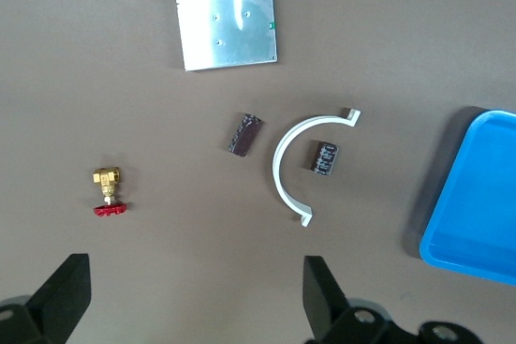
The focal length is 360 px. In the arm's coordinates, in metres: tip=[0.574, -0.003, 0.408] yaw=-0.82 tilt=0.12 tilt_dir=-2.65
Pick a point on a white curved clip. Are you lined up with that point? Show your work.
White curved clip: at (301, 208)
Going straight down, the gripper lands at: (220, 124)
Error right in the image ≈ 0.126 m
Error up in the image ≈ -0.134 m
Image right, in the arm's axes = (cos(yaw), sin(yaw)) = (cos(-0.82), sin(-0.82)) = (0.682, -0.731)
Image up, in the arm's axes = (-sin(yaw), cos(yaw)) = (0.731, 0.682)
Move = error right × image right + error up × image up = 0.126 × (0.682, -0.731) + (-0.134) × (0.731, 0.682) = (-0.012, -0.183) m
Goal = tip + move = (0.574, -0.003) + (-0.012, -0.183) = (0.562, -0.186) m
Length of the move = √((-0.012)² + (-0.183)²) = 0.183 m
Lined up (within 0.02 m)? 0.183 ≥ 0.02, so no
